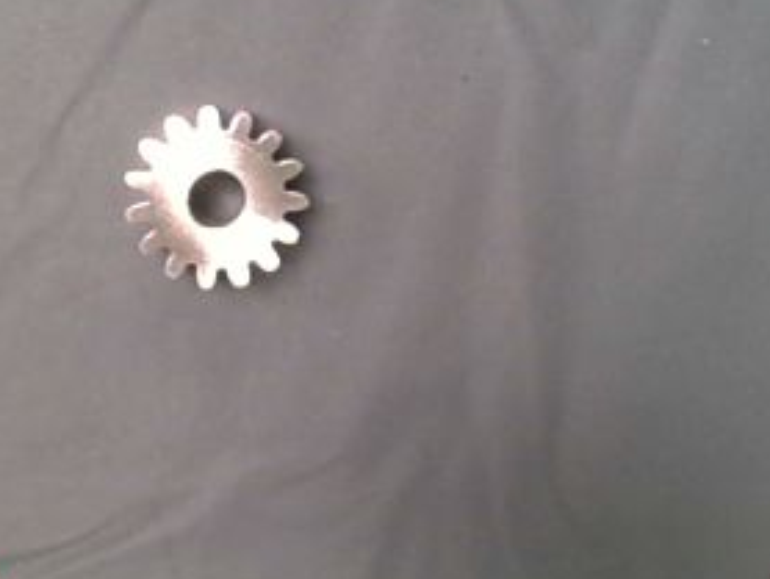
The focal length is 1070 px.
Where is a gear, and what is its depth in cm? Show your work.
Pixel: (206, 153)
Opposite edges: (210, 106), (223, 271)
Size in the image = √((223 − 210)² + (271 − 106)²) = 166 px
True size ≈ 4.6 cm
Distance from the camera = focal length × true size / size in the image = 1070 × 4.6 / 166 = 29.7 cm
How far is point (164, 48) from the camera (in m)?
0.317
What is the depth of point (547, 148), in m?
0.328
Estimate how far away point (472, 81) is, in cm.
32.3
